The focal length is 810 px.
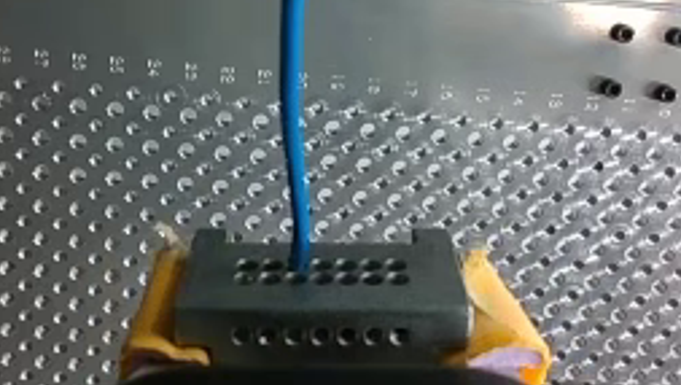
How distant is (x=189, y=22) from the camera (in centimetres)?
42.5

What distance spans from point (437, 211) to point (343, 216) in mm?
54

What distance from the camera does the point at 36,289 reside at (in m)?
0.472

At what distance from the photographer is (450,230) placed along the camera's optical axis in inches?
18.61

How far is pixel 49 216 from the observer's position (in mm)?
458

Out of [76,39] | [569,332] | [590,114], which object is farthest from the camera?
[569,332]

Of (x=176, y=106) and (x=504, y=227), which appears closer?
(x=176, y=106)

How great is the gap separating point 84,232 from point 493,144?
0.781ft

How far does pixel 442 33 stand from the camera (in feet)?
1.420

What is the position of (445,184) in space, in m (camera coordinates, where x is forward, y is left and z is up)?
(0.462, -0.060, 0.005)

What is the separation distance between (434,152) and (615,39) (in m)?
0.112

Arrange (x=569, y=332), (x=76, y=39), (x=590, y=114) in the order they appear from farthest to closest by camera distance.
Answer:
(x=569, y=332)
(x=590, y=114)
(x=76, y=39)

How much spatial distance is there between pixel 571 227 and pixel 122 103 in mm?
264

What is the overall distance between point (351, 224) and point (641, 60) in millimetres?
182

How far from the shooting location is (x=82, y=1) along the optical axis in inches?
16.47

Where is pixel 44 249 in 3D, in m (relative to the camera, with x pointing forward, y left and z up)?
(0.464, 0.171, -0.033)

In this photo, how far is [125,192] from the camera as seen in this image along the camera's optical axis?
455mm

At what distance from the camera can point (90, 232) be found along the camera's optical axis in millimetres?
462

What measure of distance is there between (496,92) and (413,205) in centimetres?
7.9

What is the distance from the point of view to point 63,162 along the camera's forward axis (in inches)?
17.62

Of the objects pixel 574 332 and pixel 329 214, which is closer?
pixel 329 214

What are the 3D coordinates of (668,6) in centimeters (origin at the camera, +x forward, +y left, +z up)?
(43.4, -17.3, 9.8)

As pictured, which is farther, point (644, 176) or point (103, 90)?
point (644, 176)
